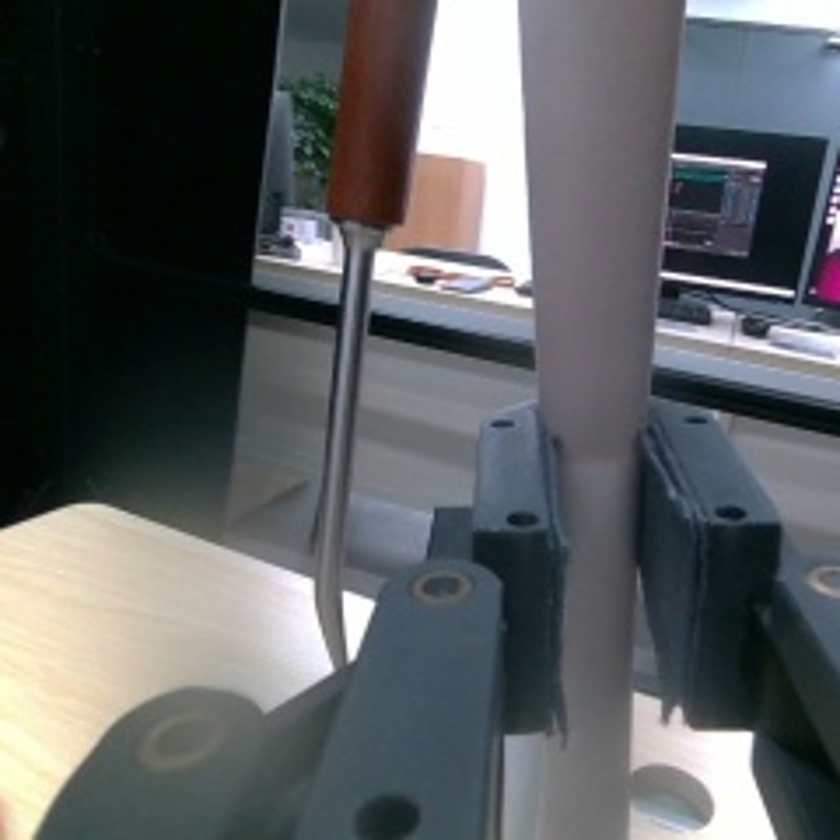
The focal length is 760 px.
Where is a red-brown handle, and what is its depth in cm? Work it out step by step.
Pixel: (386, 40)
Endpoints: (340, 104), (419, 115)
Size in pixels = √((419 − 340)² + (115 − 104)²) = 80 px
Real size ≈ 1.6 cm
Distance from the camera = focal length × real size / size in pixels = 760 × 1.6 / 80 = 15.2 cm
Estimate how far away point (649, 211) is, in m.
0.09
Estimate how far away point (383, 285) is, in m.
1.54
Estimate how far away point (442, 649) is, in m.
0.06
